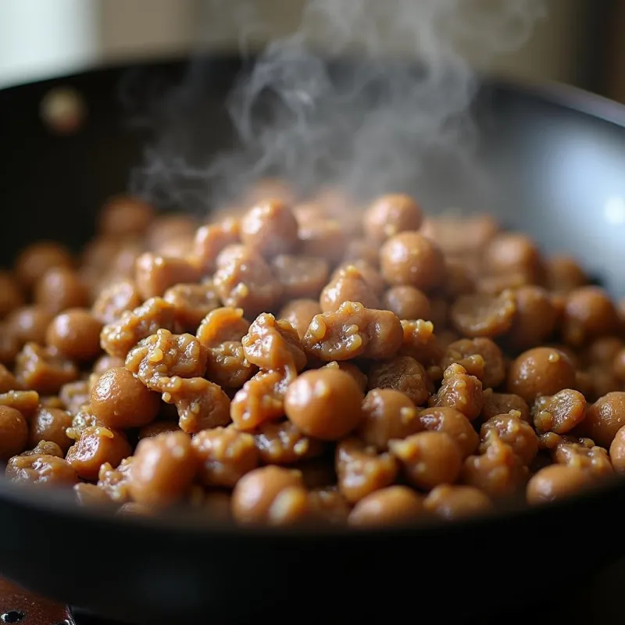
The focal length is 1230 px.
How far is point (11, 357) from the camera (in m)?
0.231
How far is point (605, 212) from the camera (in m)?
0.257
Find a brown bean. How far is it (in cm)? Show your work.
Pixel: (353, 333)
Edge pixels: (304, 337), (402, 330)
Apparent size = √((402 − 304)² + (337 − 330)²) = 98 px
Physical size ≈ 1.6 cm
Depth = focal length × physical size ÷ apparent size = 1230 × 1.6 ÷ 98 = 20.1 cm
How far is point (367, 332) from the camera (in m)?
0.196
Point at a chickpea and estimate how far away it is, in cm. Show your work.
Pixel: (324, 403)
Edge pixels: (284, 397), (361, 410)
Apparent size = √((361 − 284)² + (410 − 397)²) = 78 px
Physical size ≈ 1.1 cm
Depth = focal length × physical size ÷ apparent size = 1230 × 1.1 ÷ 78 = 17.3 cm
